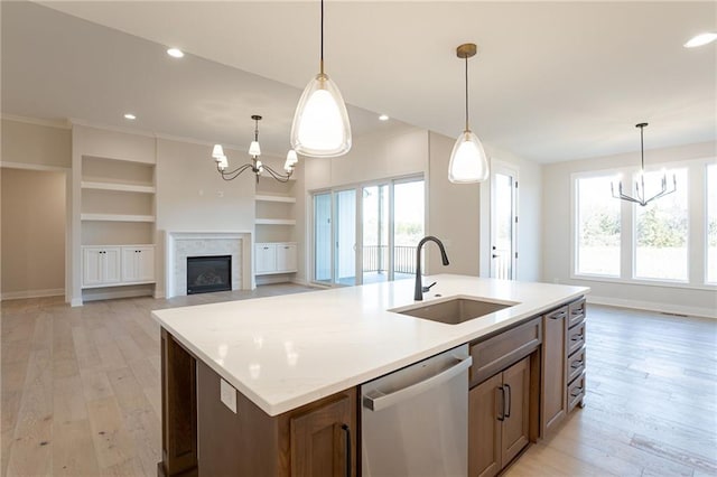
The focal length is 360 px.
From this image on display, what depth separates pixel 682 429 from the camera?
2.26 metres

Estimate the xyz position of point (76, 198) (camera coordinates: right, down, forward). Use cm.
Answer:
(-461, -65, 582)

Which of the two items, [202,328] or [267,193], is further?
[267,193]

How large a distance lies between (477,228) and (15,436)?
197 inches

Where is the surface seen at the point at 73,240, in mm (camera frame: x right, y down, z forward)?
(-4653, 27, 5809)

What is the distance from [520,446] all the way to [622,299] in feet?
17.9

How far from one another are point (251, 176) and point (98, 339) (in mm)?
4517

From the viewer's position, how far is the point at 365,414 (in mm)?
1080

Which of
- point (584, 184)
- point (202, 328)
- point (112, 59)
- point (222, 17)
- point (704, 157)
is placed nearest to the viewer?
point (202, 328)

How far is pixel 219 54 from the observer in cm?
262

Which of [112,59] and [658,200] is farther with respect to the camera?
[658,200]

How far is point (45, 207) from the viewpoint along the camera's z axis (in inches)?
274

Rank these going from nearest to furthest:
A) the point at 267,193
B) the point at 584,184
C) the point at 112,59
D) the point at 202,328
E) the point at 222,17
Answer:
the point at 202,328 < the point at 222,17 < the point at 112,59 < the point at 584,184 < the point at 267,193

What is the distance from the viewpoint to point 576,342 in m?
2.42

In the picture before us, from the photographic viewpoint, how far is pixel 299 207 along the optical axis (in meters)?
8.43

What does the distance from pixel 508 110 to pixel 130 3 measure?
3515mm

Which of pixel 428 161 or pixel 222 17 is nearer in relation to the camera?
pixel 222 17

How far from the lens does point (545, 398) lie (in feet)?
6.64

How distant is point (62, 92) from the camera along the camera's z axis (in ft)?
15.0

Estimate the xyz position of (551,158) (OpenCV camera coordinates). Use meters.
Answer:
(3.48, -1.44, 6.40)

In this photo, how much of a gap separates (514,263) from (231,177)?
5.73 m

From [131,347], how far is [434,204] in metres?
4.43

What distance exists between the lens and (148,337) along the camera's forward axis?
13.5 feet
